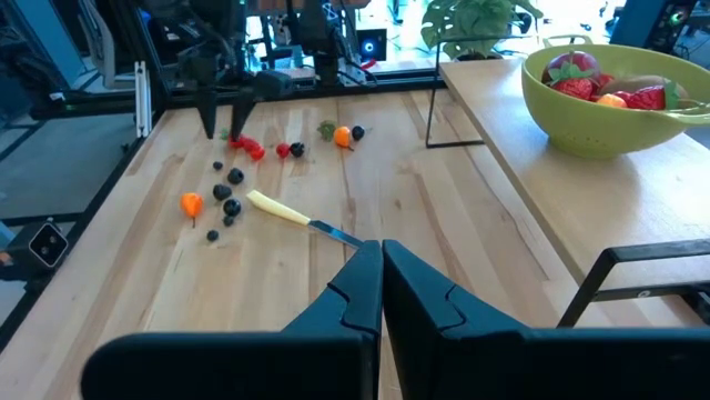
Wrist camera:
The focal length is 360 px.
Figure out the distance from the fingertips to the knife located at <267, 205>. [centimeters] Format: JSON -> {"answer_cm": 42.3}
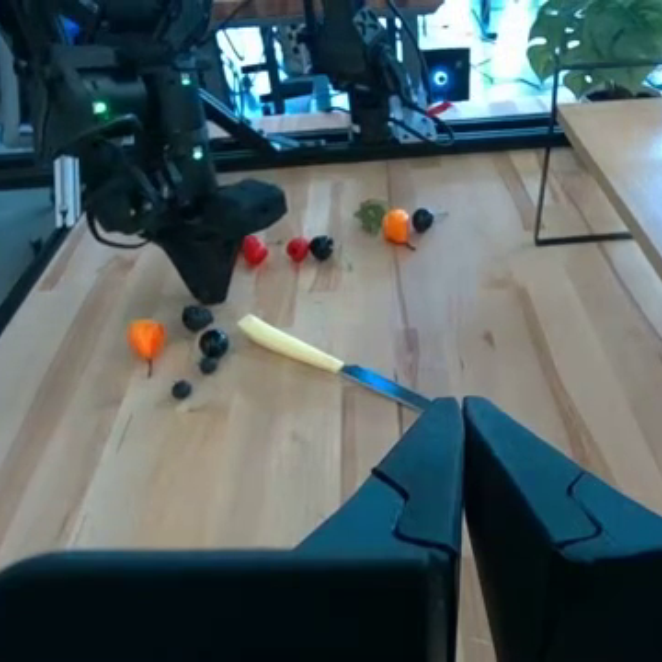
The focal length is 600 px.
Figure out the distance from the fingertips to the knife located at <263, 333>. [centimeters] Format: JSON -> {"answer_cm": 42.9}
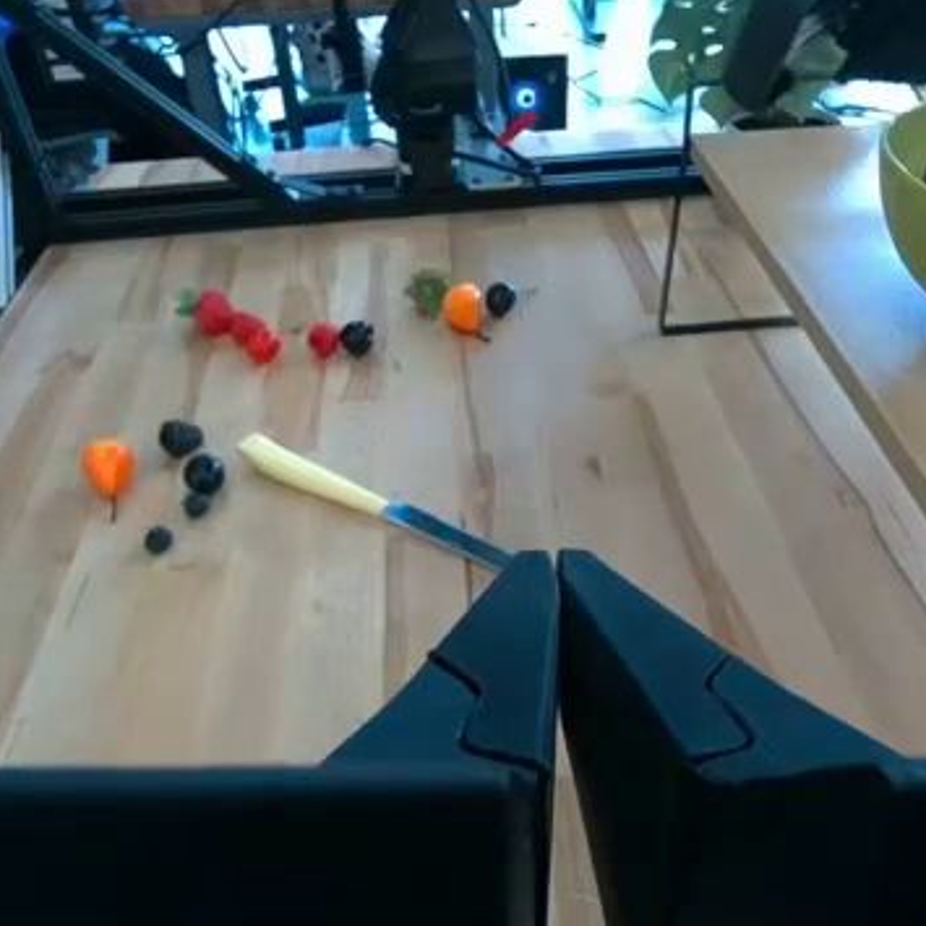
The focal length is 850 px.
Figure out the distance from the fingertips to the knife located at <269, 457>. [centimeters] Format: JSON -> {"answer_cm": 43.1}
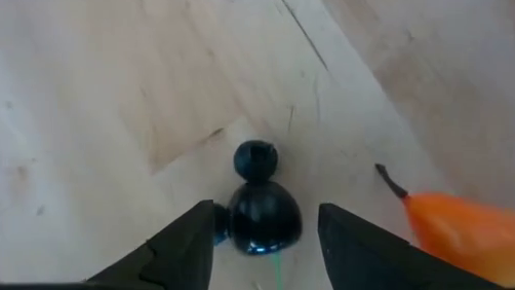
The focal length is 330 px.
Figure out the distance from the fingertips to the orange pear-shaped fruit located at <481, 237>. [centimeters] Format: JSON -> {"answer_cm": 6.0}
